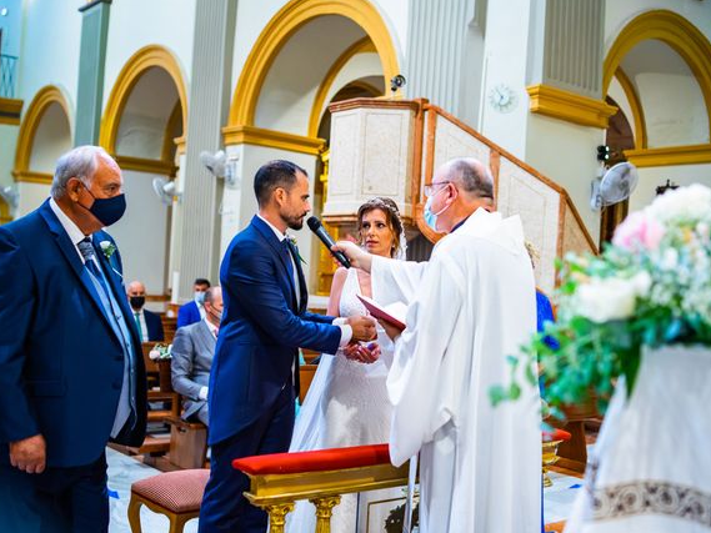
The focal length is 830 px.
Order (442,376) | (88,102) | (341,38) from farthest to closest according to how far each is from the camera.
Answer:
(88,102)
(341,38)
(442,376)

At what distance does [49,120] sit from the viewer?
17775mm

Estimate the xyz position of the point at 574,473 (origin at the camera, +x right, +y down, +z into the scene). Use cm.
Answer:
(172, 163, 648)

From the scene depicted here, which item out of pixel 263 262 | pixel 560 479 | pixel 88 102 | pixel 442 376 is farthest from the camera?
pixel 88 102

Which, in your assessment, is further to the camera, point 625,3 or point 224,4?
point 224,4

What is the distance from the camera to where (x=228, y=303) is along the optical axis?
3171 millimetres

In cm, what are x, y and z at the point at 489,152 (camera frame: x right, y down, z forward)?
(118, -100, 729)

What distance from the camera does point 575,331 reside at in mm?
1384

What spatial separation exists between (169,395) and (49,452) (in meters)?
4.19

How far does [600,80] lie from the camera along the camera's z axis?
8.88 metres

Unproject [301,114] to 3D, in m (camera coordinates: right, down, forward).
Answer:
(-0.75, -2.13, 11.64)

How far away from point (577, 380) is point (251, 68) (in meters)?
10.4

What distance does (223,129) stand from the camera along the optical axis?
11.5 meters

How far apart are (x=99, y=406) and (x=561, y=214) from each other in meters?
5.43

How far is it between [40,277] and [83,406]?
16.6 inches

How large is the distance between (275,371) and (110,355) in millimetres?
677

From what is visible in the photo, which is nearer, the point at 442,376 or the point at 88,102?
the point at 442,376

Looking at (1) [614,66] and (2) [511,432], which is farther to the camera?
(1) [614,66]

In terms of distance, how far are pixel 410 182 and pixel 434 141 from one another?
425mm

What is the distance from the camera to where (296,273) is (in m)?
3.33

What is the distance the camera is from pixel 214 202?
11568 mm

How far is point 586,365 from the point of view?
4.44ft

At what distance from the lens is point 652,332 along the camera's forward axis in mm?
1274
